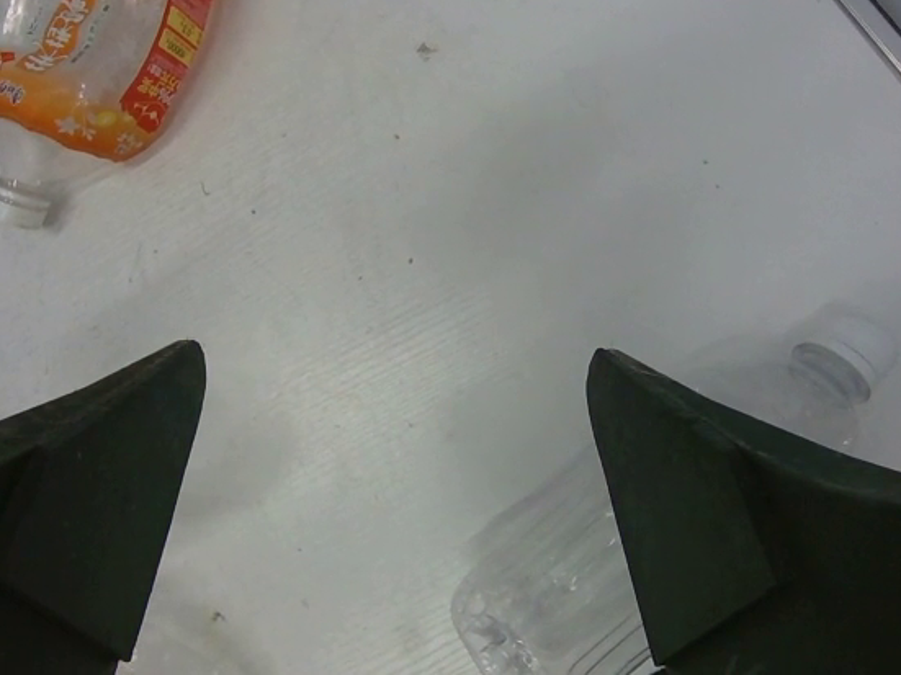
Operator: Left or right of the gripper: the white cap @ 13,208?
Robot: left
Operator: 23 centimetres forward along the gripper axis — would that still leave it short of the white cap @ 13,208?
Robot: No
